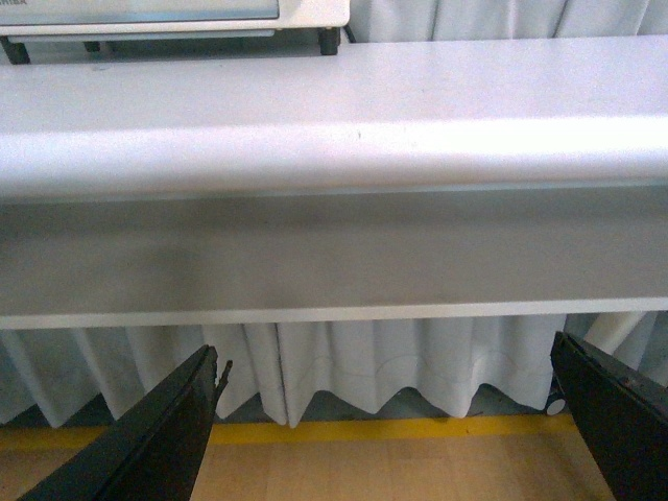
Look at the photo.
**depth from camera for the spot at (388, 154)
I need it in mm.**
197

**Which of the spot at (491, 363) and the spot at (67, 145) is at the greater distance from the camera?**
spot at (491, 363)

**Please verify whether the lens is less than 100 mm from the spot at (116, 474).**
Yes.

